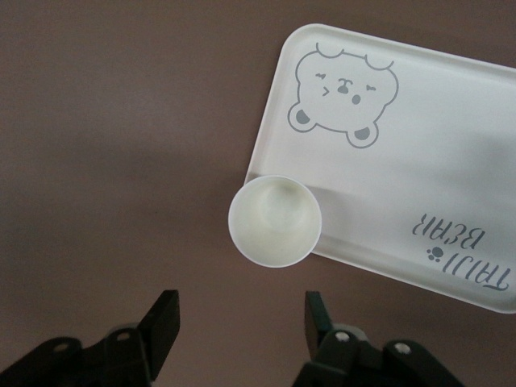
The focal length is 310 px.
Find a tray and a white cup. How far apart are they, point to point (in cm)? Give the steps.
Tray: pixel (397, 132), depth ≈ 31.0 cm
White cup: pixel (275, 221), depth ≈ 33.4 cm
Offset in the image plane ≈ 15.0 cm
Depth offset = 33.4 − 31.0 = 2.4 cm
Straight-line distance = √(offset in the image plane² + depth offset²) = √(15.0² + 2.4²) = 15.2 cm
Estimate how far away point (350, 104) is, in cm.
31.4
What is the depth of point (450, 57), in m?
0.29
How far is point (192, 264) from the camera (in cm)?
36.0
